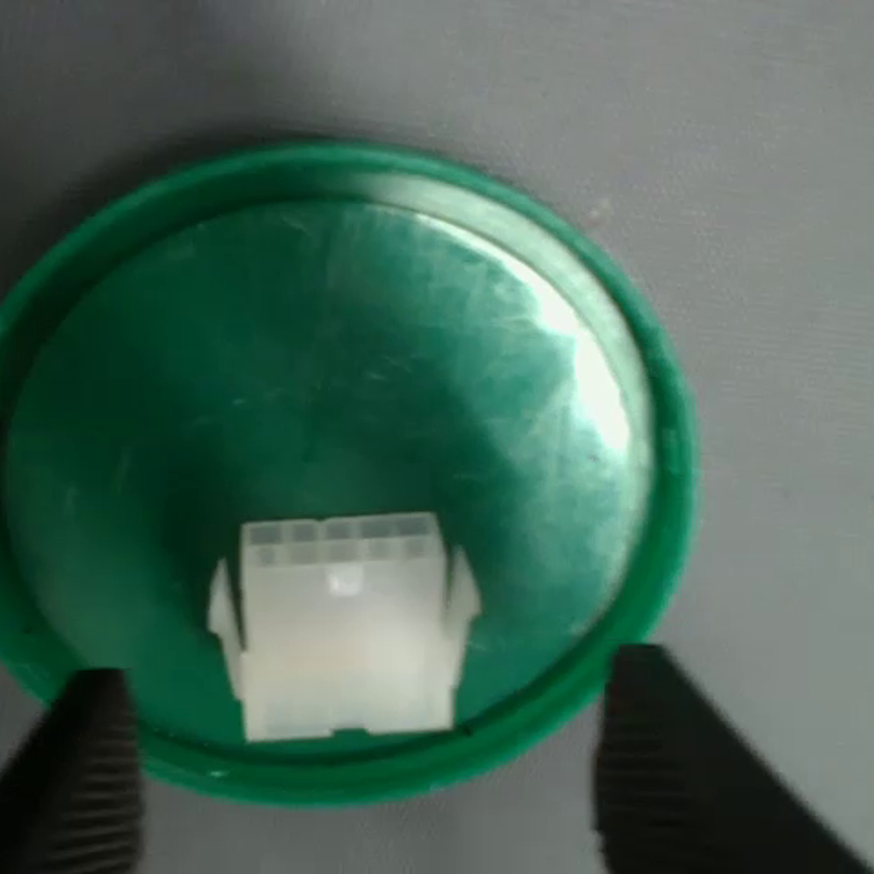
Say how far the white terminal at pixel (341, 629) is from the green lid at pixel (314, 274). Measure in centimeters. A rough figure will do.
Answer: 4
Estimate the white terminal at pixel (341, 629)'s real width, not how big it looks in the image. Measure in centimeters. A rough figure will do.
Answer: 3
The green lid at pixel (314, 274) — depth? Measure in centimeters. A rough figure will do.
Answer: 12
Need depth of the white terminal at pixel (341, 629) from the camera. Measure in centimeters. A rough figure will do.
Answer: 13
